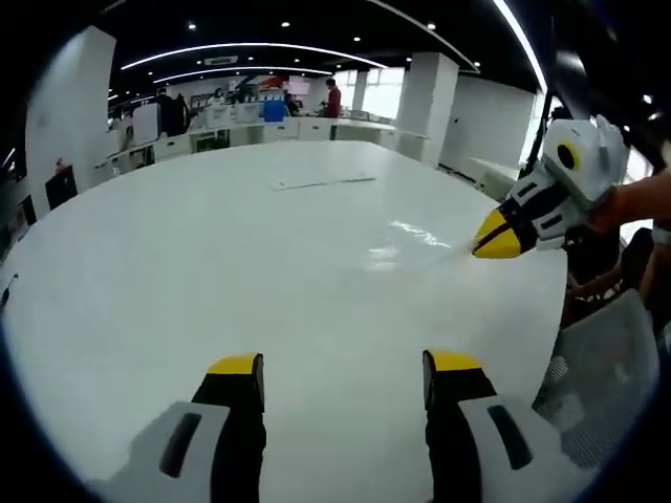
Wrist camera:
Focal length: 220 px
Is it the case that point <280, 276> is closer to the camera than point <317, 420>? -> no
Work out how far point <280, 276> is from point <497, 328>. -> Best guess: 290 mm.
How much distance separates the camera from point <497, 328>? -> Its depth is about 224 mm.
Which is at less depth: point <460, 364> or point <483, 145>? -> That's point <460, 364>.
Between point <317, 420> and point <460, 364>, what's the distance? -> I'd say 123 mm.
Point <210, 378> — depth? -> Its depth is about 72 mm.
